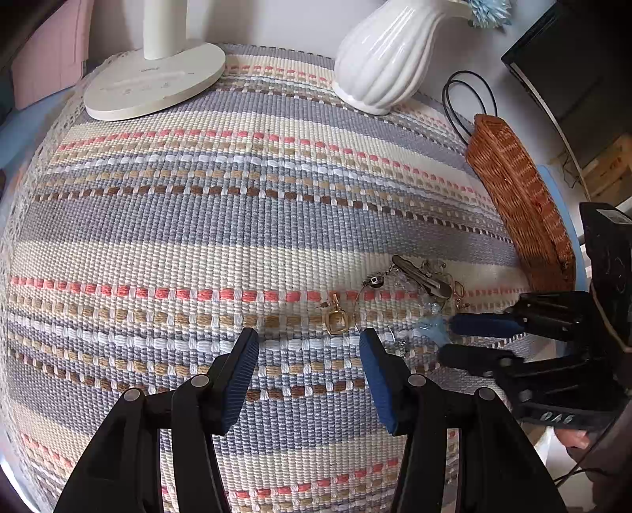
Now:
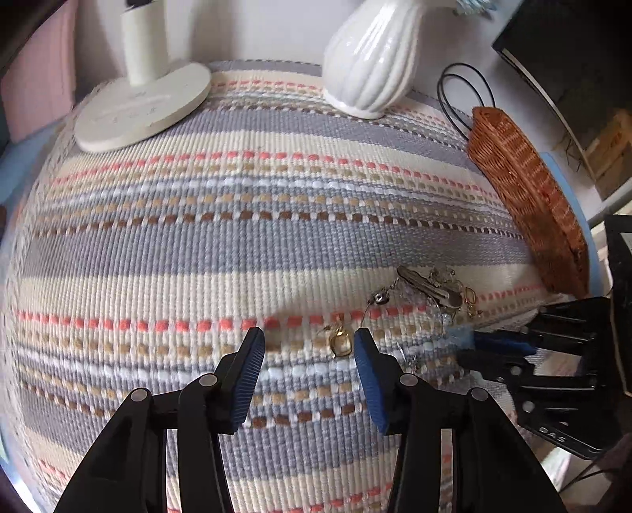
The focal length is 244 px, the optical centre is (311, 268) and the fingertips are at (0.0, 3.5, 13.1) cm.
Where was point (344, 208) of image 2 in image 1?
[346, 194]
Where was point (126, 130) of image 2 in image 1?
[138, 102]
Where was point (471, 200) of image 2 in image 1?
[465, 201]
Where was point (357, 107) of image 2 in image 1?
[365, 102]
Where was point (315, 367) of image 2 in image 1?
[310, 342]
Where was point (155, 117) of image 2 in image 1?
[168, 91]
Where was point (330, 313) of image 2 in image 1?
[327, 291]
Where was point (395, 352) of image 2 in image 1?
[386, 334]
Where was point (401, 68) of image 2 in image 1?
[412, 70]
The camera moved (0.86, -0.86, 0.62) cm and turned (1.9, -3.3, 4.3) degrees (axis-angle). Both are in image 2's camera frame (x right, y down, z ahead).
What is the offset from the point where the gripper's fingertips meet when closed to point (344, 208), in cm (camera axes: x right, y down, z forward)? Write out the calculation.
Match in image 1: (346, 194)
Lens distortion: small
Corrected for the turn = (346, 194) rotated by (-1.9, 3.3, -4.3) degrees = (355, 199)
Disparity in x = 355 - 344 = 11 px
Pixels from centre = 355 - 311 = 44 px
Depth = (focal length * move right - pixels from centre * move ahead) / disparity = (244 * 0.86 - 44 * 0.62) / 11 = (209.84 - 27.28) / 11 = 182.56 / 11 = 16.6 cm
Right of the camera = (x - centre x) * depth / focal length = (344 - 311) * 16.6 / 244 = 2.2 cm
Down from the camera = (y - centre y) * depth / focal length = (208 - 268) * 16.6 / 244 = -4.1 cm
Offset = (right, down, depth) - fingertips = (2.2, -4.1, 16.6) - (0.0, 3.5, 13.1) = (2.2, -7.6, 3.5) cm
Between the fingers? no
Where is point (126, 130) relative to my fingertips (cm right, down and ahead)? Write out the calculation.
Match in image 1: (138, 102)
Lens distortion: too large to triangulate
Depth ~ 13.8 cm
Right of the camera ~ -15.8 cm
Down from the camera ~ -11.8 cm
Offset = (right, down, depth) - fingertips = (-15.8, -11.8, 13.8) - (0.0, 3.5, 13.1) = (-15.8, -15.3, 0.7) cm
Between the fingers? no
